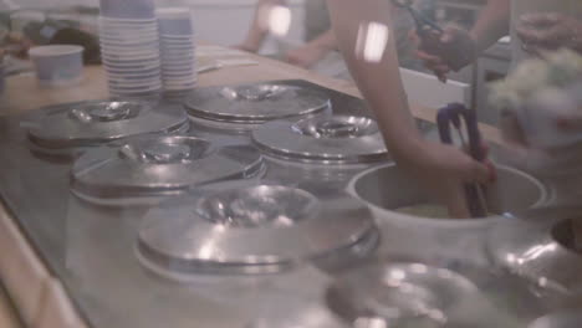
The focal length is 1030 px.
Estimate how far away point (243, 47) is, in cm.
209.0
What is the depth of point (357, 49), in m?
1.162
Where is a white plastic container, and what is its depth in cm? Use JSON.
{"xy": [57, 65], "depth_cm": 185.6}
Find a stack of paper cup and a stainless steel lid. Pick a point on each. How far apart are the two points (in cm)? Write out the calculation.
Stack of paper cup: at (177, 50), depth ≈ 182.8 cm
Stainless steel lid: at (248, 230), depth ≈ 106.2 cm
Offset across the image ≈ 31.3 cm
Depth offset = 182.8 − 106.2 = 76.6 cm
Straight-line distance = √(offset across the image² + depth offset²) = √(31.3² + 76.6²) = 82.7 cm
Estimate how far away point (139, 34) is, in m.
1.771
